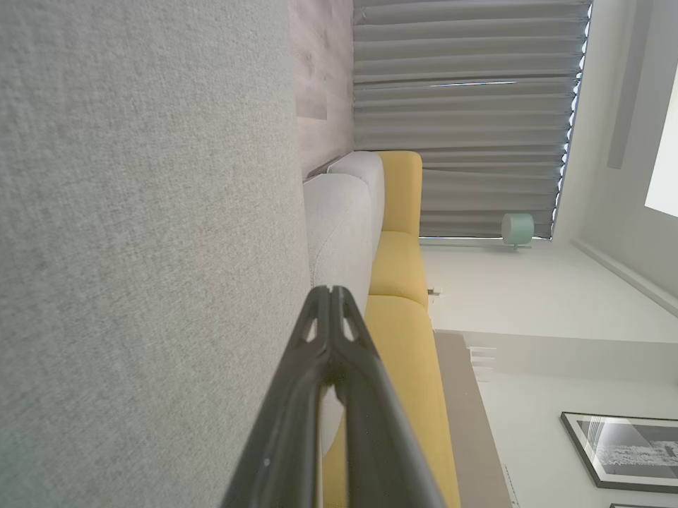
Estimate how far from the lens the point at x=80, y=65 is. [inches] about 4.4 in
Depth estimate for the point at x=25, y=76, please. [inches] about 3.8 in
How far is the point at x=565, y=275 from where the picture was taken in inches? about 107.6 in
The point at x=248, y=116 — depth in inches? about 9.3 in
